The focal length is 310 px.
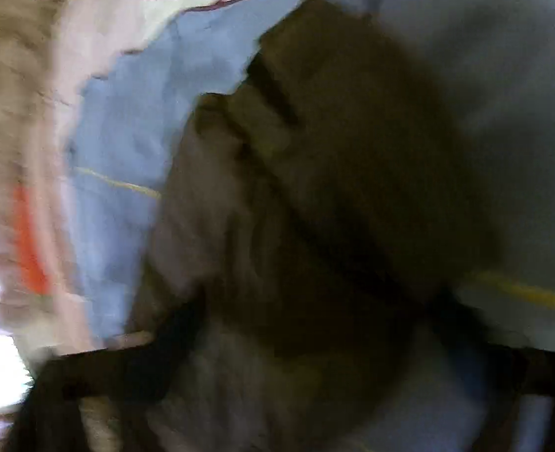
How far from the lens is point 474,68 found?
10.5 centimetres

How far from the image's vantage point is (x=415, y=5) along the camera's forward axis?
0.380 ft

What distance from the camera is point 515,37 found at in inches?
3.37

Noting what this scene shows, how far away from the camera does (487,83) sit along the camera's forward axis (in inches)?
4.06

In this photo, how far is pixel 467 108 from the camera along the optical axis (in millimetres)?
114

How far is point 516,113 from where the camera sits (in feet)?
0.318

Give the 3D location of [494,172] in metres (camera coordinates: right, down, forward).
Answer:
(0.098, -0.023, 0.111)

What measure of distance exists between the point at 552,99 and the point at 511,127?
0.026 metres

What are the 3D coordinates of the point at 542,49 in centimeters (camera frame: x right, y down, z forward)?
(11.6, -7.7, 7.8)

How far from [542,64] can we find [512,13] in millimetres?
29

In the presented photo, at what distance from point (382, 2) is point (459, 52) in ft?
0.182

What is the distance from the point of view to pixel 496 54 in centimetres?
9.6

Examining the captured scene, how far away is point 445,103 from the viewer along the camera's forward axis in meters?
0.120

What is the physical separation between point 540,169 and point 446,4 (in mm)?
94

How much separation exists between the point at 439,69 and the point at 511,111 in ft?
0.138

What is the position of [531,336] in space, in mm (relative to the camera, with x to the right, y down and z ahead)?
(125, 61, 106)

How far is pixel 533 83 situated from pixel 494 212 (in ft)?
0.211

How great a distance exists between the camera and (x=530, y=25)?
78 millimetres
